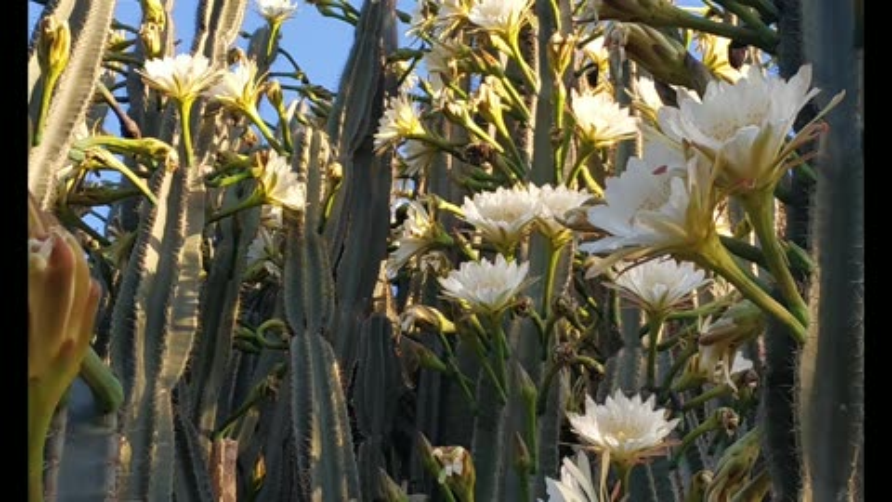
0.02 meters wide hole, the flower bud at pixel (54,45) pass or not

No.

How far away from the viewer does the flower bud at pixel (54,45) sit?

2.99 meters.

